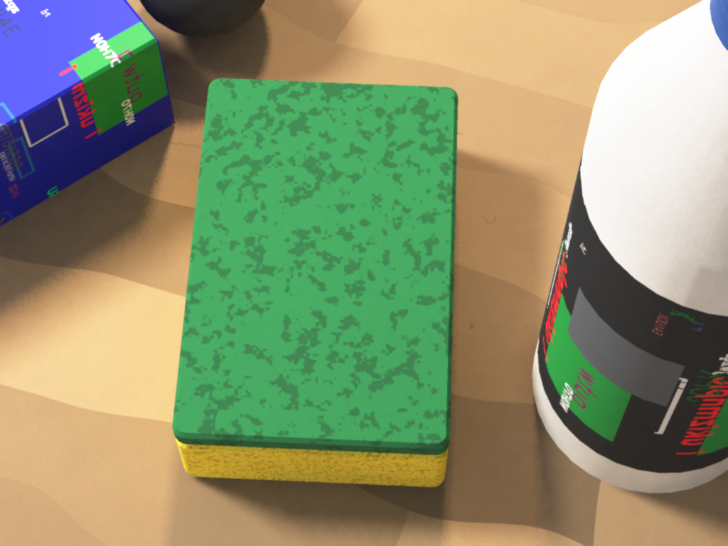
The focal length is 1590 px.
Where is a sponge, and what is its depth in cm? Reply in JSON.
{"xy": [320, 285], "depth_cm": 38.5}
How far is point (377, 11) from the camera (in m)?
0.457
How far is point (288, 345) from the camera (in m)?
0.377
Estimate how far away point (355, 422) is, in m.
0.369
